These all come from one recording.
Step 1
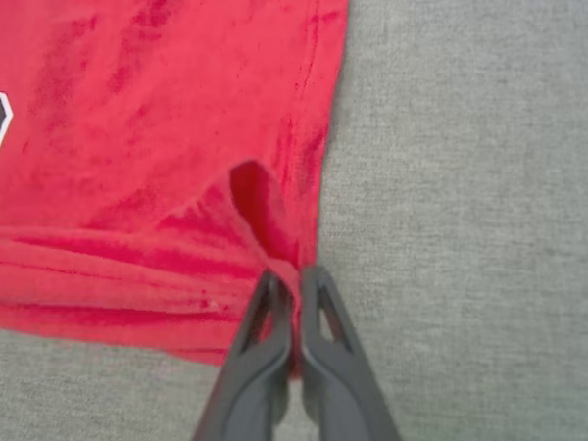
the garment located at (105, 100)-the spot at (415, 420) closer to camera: The spot at (415, 420)
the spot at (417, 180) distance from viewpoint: 18.0 centimeters
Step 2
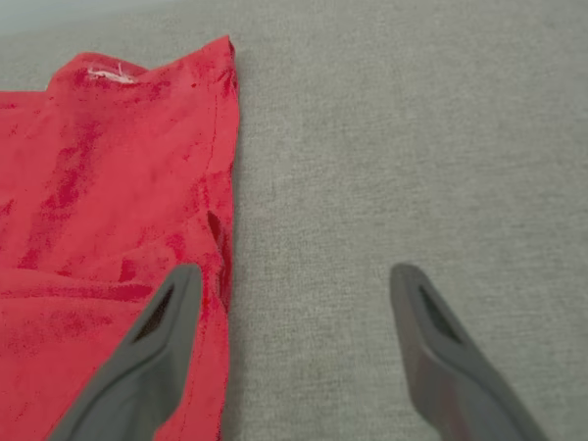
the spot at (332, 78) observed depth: 27.4 centimeters
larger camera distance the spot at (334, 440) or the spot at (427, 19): The spot at (427, 19)
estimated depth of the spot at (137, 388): 7.6 centimeters
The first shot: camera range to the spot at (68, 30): 23.4 centimeters
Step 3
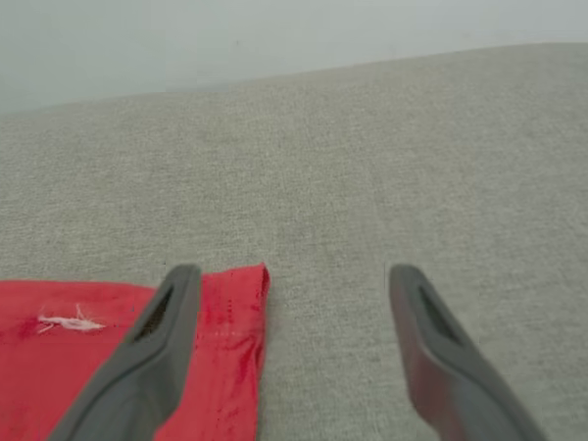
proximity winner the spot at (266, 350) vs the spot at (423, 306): The spot at (423, 306)
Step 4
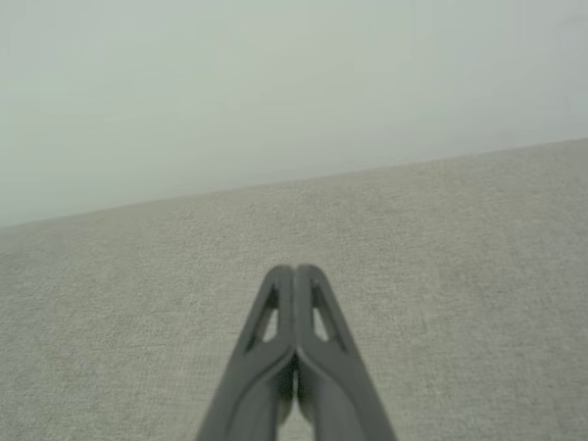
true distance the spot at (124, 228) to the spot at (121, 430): 25.2 centimeters
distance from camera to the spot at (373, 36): 56.6 centimeters
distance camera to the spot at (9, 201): 74.6 centimeters
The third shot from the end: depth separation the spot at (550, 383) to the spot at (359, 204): 5.4 centimeters
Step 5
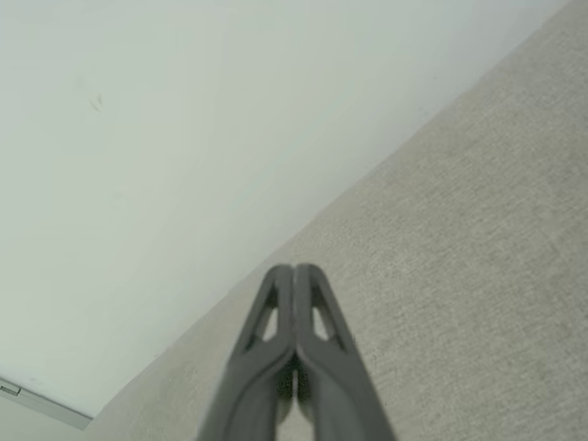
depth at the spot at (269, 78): 58.5 centimeters
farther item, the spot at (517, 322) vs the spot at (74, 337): The spot at (74, 337)
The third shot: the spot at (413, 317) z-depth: 9.1 centimeters
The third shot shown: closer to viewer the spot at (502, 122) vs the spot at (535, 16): The spot at (502, 122)
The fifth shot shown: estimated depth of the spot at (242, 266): 74.4 centimeters
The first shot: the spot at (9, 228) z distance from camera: 18.7 centimeters
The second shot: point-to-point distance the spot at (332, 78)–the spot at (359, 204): 9.3 centimeters
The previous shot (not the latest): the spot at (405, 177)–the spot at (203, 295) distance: 21.9 centimeters
